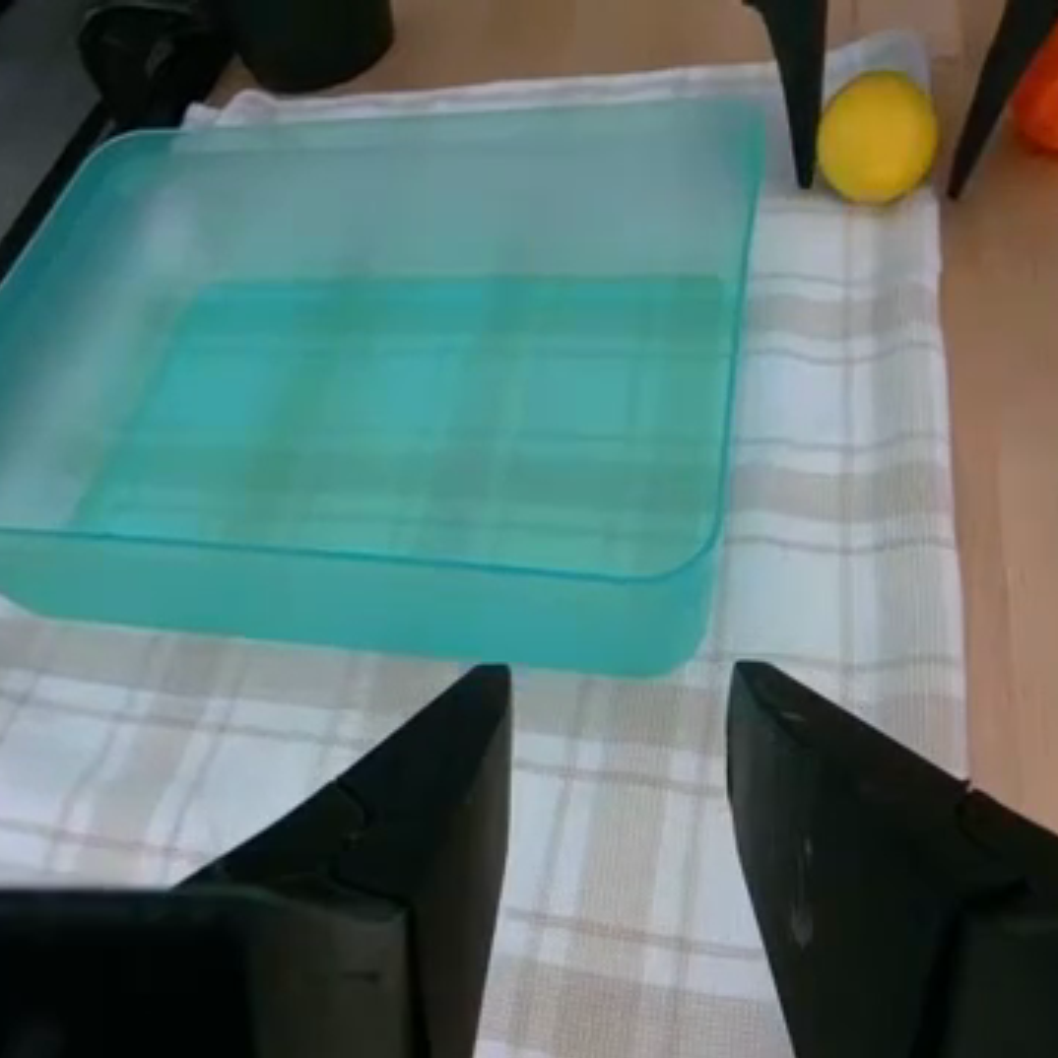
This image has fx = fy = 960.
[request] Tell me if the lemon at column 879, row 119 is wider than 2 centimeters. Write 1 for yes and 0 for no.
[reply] 1
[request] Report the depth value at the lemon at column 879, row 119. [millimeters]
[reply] 343 millimeters
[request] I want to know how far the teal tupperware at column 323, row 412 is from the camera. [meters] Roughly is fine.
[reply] 0.36 meters
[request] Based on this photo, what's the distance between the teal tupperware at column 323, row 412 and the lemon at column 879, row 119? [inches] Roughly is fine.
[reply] 9 inches
